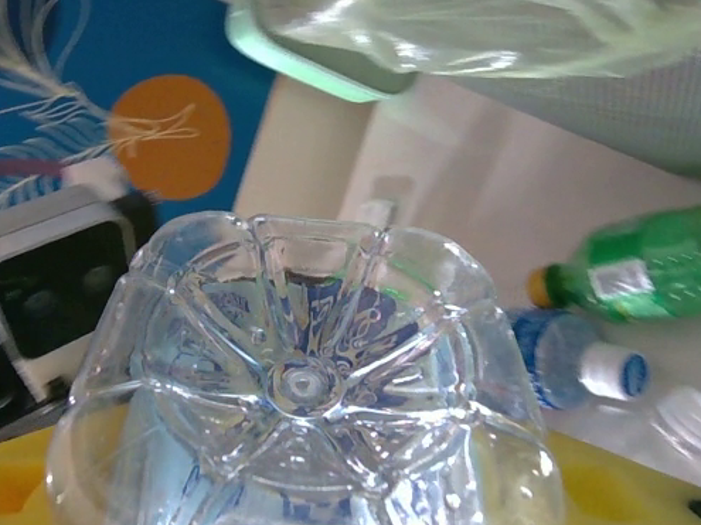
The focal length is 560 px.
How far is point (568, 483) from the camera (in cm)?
6.8
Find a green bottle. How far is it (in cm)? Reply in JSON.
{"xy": [659, 273], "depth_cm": 29.4}
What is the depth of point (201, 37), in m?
0.715
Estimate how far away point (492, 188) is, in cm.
50.8
